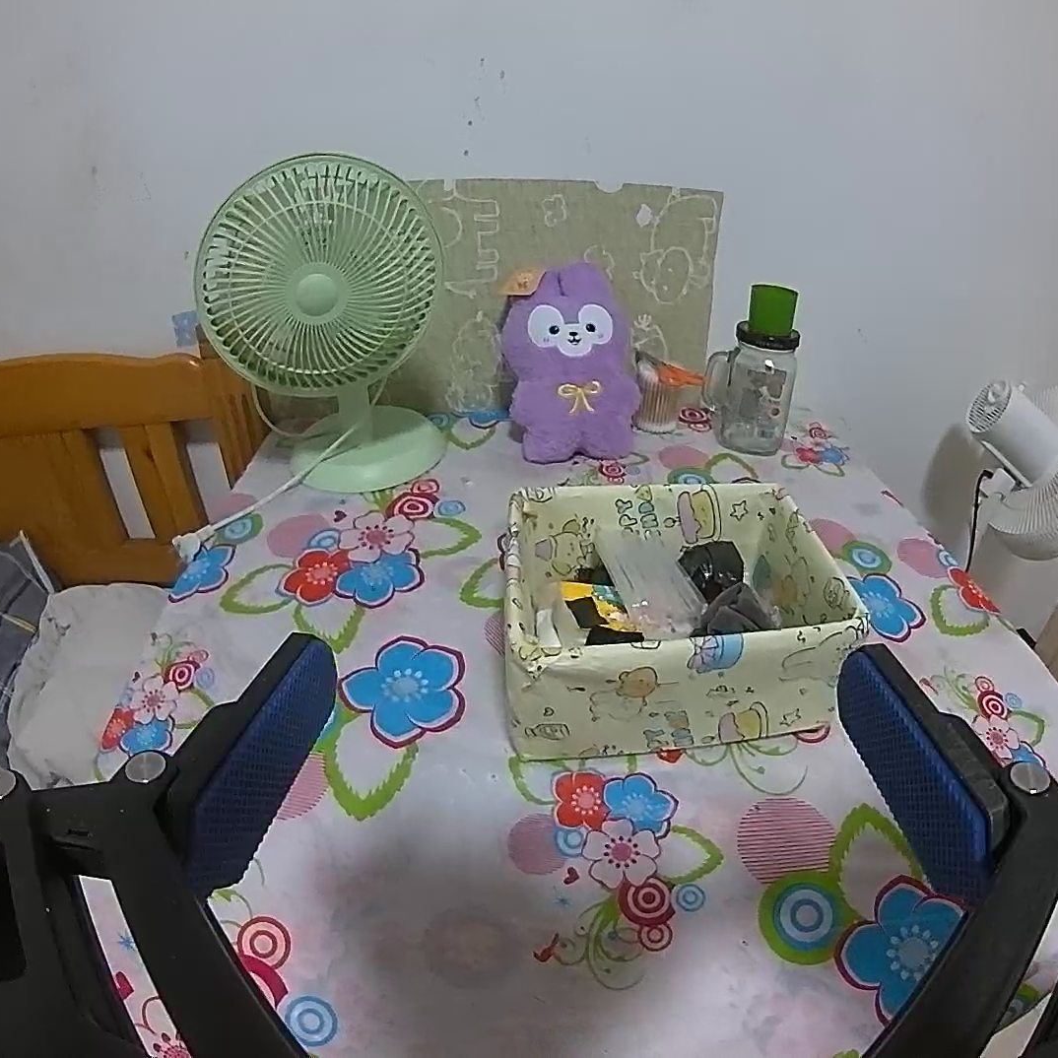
Question: Looking at the purple plush rabbit @ <567, 335>, how wide is it?
a) 37.4 inches
b) 4.9 inches
c) 19.0 inches
d) 9.7 inches
Answer: b)

